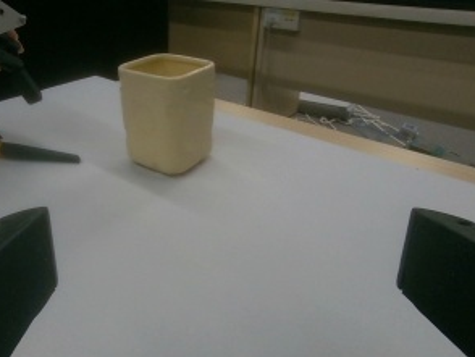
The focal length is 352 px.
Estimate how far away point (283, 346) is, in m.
0.217
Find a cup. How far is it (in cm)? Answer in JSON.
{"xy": [169, 110], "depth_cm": 33.7}
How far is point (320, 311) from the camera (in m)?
0.238
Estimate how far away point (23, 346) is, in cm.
21.5
